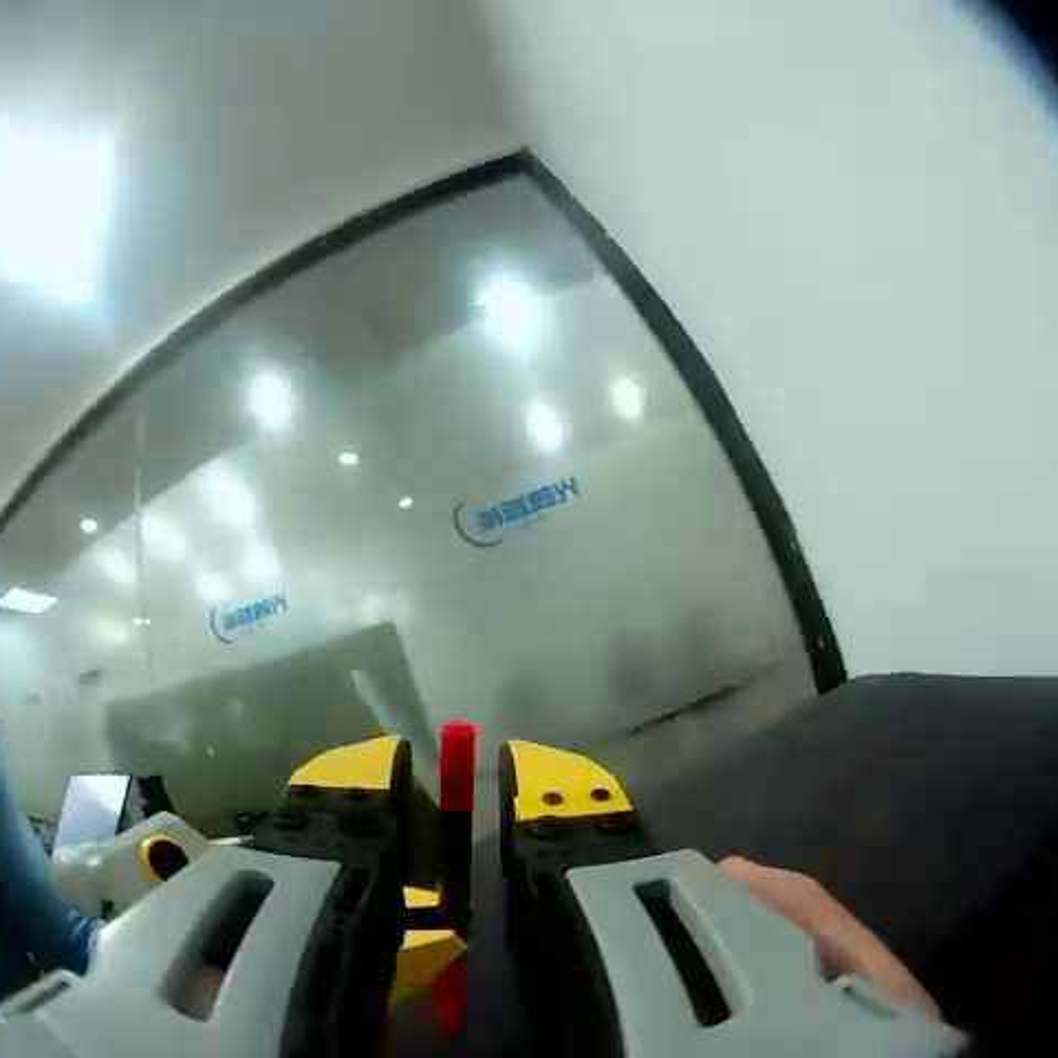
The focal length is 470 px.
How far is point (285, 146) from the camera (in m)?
0.918
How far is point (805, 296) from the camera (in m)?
0.414
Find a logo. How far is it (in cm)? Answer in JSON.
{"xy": [483, 523], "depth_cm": 89.4}
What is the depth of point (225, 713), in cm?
95.0
